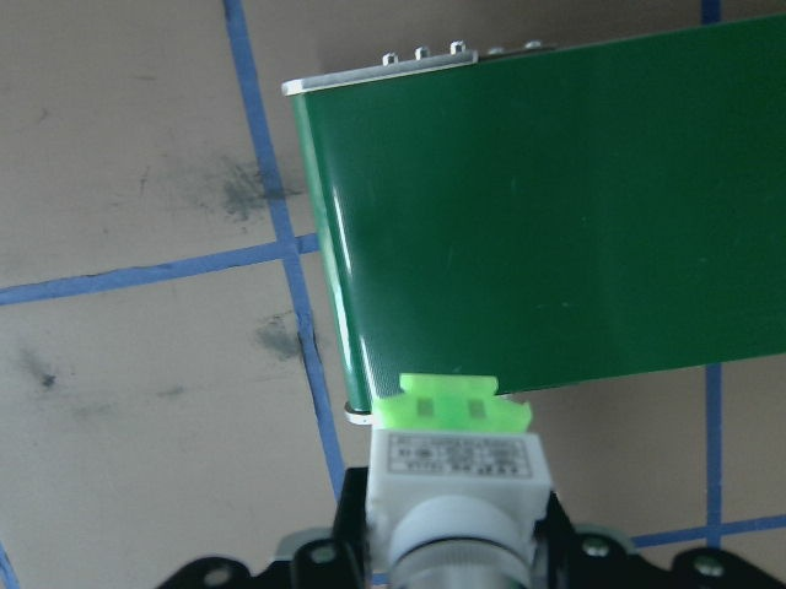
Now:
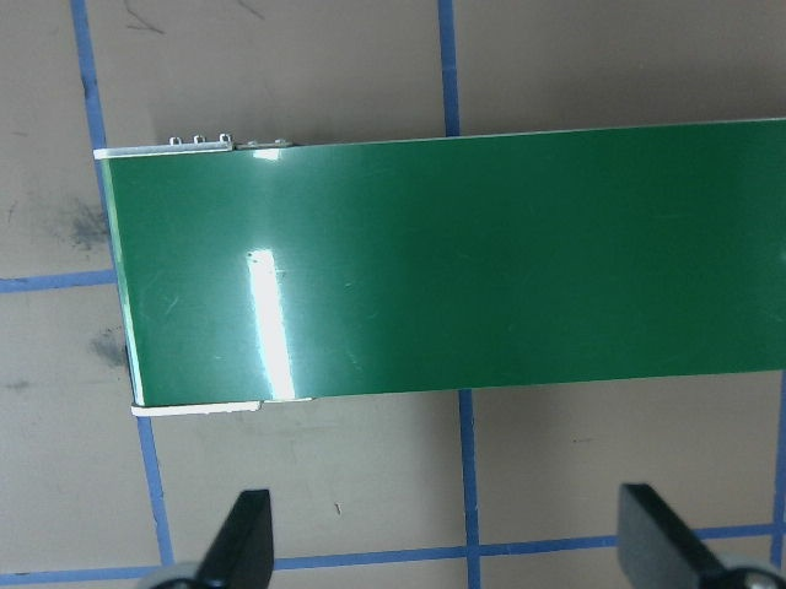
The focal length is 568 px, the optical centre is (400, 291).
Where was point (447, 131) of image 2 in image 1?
[703, 16]
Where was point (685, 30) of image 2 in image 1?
out of view
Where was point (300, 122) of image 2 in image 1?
[509, 25]
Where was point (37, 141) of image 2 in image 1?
[168, 85]
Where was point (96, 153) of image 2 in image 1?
[286, 88]
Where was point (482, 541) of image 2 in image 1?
[724, 519]
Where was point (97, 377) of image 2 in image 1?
[267, 374]
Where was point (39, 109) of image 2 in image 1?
[168, 42]
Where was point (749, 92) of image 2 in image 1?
out of view
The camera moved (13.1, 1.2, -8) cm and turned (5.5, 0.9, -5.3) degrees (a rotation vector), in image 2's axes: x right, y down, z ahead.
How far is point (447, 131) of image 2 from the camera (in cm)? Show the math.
Same point in image 1: (703, 16)
Lens distortion: small
Without the rotation = (703, 16) rotated by (-5.5, -0.9, 5.3) degrees = (701, 109)
Parallax in x = 701 - 447 = 254 px
Pixels from centre = 701 - 400 = 301 px
Depth = (focal length * move right - pixels from centre * move ahead) / parallax = (568 * 13.1 - 301 * (-8)) / 254 = (7440.8 - (-2408)) / 254 = 9848.8 / 254 = 38.8 cm
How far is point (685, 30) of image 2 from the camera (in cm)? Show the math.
Same point in image 1: out of view, so can't triangulate
Depth by eye ≈ 37.9 cm
